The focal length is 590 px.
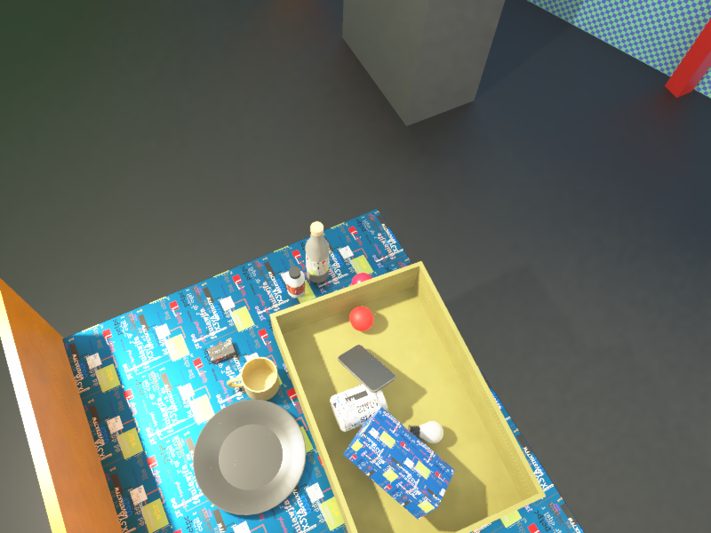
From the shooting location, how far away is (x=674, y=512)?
6.933 ft

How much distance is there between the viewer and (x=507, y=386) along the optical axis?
2.307 meters

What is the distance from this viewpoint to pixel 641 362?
2381mm

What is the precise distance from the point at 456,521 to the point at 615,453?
1180mm

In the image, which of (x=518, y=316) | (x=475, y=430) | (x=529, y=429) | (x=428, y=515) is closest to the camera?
(x=428, y=515)

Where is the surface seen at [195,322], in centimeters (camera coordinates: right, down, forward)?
(-40.9, 14.4, 150.0)

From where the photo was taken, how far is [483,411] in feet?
4.538

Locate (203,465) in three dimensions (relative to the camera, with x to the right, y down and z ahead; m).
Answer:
(-0.342, 0.448, 1.320)

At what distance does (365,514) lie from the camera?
4.264ft

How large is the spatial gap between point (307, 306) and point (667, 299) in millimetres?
1832

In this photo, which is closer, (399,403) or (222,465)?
(222,465)

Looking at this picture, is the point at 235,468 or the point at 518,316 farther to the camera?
the point at 518,316

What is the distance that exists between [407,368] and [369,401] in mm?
171

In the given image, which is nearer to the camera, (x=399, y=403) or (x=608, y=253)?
(x=399, y=403)

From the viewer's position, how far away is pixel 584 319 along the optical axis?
2462 mm

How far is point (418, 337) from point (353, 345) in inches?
6.62

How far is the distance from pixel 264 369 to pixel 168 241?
130.0cm

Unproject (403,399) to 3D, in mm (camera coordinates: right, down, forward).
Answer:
(115, 322, 1427)

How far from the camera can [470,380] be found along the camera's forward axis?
1394mm

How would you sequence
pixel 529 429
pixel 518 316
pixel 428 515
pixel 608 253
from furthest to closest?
pixel 608 253, pixel 518 316, pixel 529 429, pixel 428 515

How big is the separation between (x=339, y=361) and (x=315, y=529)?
14.67 inches

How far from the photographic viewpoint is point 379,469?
4.040 feet

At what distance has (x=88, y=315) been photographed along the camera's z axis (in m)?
2.368
